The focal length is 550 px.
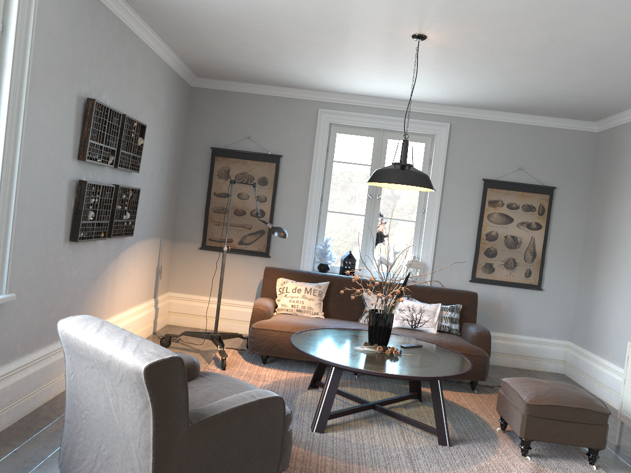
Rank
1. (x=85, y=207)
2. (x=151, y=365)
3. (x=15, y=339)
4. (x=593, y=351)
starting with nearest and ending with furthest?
(x=151, y=365) < (x=15, y=339) < (x=85, y=207) < (x=593, y=351)

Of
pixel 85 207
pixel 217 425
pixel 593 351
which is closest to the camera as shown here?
pixel 217 425

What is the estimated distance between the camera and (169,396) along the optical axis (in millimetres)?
2069

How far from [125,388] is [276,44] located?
319 centimetres

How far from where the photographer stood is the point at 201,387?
2.84 m

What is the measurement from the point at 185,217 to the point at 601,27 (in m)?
4.34

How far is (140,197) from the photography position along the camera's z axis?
16.0 ft

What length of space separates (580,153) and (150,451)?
5.49 meters

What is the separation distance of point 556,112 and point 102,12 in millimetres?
4362

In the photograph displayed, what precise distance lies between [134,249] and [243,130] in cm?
191

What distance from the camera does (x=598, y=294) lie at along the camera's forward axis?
5491mm

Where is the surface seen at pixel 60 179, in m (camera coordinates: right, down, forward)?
(-1.60, -0.33, 3.42)

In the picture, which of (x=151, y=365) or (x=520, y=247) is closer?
(x=151, y=365)

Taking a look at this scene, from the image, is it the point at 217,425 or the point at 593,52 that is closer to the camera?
the point at 217,425

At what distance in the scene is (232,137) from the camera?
6040 millimetres

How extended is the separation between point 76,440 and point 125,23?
9.85ft

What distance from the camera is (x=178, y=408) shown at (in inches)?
82.9

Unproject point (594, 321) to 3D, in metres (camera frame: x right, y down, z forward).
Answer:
(2.81, 0.89, 5.50)

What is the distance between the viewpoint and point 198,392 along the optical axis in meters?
2.77

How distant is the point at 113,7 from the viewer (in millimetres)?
3826

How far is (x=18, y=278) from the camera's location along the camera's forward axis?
3.08m

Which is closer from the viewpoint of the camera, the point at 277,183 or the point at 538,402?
the point at 538,402

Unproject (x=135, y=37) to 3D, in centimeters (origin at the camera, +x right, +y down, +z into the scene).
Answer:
(-143, -155, 433)
